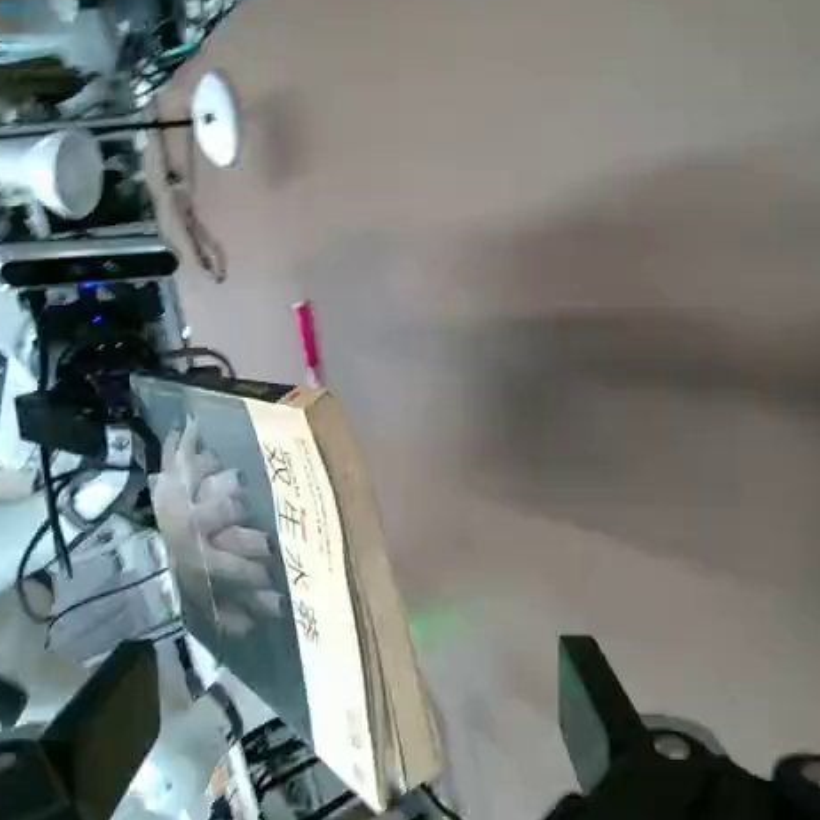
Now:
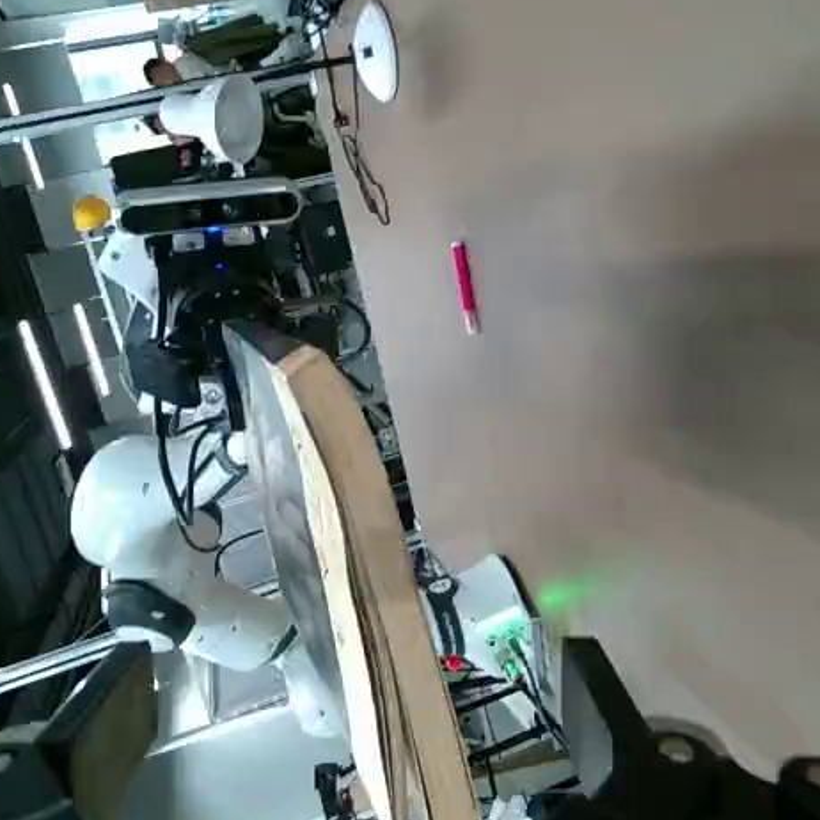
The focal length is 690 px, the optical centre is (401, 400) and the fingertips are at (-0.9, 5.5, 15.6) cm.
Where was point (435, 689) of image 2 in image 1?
[410, 677]
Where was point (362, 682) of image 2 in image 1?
[345, 675]
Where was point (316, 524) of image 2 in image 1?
[293, 536]
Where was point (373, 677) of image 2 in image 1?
[365, 667]
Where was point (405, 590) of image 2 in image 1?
[385, 585]
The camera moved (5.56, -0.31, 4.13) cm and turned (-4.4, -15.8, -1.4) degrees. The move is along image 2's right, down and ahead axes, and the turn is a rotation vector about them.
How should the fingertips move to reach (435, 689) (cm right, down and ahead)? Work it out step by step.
Same point in image 1: (410, 677)
Lens distortion: small
Corrected for the turn = (410, 677) rotated by (4.4, 15.8, 1.4) degrees = (597, 629)
Shift in x = 597 − 435 = 162 px
Pixels from centre = 597 − 401 = 196 px
Depth = (focal length × move right − pixels from centre × move ahead) ÷ shift = (690 × 5.56 − 196 × 4.13) ÷ 162 = (3836.4 − 809.48) ÷ 162 = 3026.92 ÷ 162 = 18.7 cm
Right of the camera = (x − centre x) × depth ÷ focal length = (435 − 401) × 18.7 ÷ 690 = 0.9 cm
Down from the camera = (y − centre y) × depth ÷ focal length = (689 − 400) × 18.7 ÷ 690 = 7.8 cm
From the fingertips = (right, down, depth) − fingertips = (0.9, 7.8, 18.7) − (-0.9, 5.5, 15.6) = (1.8, 2.3, 3.1) cm
Between the fingers? no
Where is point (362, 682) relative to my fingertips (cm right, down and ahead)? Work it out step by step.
Same point in image 1: (345, 675)
Lens distortion: small
Corrected for the turn = (345, 675) rotated by (4.4, 15.8, 1.4) degrees = (530, 619)
Shift in x = 530 − 362 = 168 px
Pixels from centre = 530 − 401 = 129 px
Depth = (focal length × move right − pixels from centre × move ahead) ÷ shift = (690 × 5.56 − 129 × 4.13) ÷ 168 = (3836.4 − 532.77) ÷ 168 = 3303.63 ÷ 168 = 19.7 cm
Right of the camera = (x − centre x) × depth ÷ focal length = (362 − 401) × 19.7 ÷ 690 = -1.1 cm
Down from the camera = (y − centre y) × depth ÷ focal length = (682 − 400) × 19.7 ÷ 690 = 8.1 cm
From the fingertips = (right, down, depth) − fingertips = (-1.1, 8.1, 19.7) − (-0.9, 5.5, 15.6) = (-0.2, 2.6, 4.1) cm
Between the fingers? no
